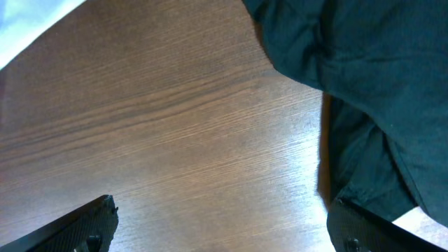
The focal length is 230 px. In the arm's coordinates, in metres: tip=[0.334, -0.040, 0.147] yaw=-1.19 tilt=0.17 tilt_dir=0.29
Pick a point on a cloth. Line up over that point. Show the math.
Cloth: pixel (361, 49)
Going straight down, the gripper lands at: (220, 119)
Error right in the image ≈ 0.128 m
Error up in the image ≈ 0.072 m
Image right, in the arm's axes = (cos(yaw), sin(yaw)) = (cos(-1.19), sin(-1.19)) = (0.372, -0.928)
Image up, in the arm's axes = (-sin(yaw), cos(yaw)) = (0.928, 0.372)
Move = error right × image right + error up × image up = 0.128 × (0.372, -0.928) + 0.072 × (0.928, 0.372) = (0.114, -0.092) m
New position = tip + move = (0.334, -0.040) + (0.114, -0.092) = (0.448, -0.132) m
Distance to move = √(0.114² + (-0.092)²) = 0.146 m
Lined up before the move (within 0.02 m)? 0.146 ≥ 0.02, so no
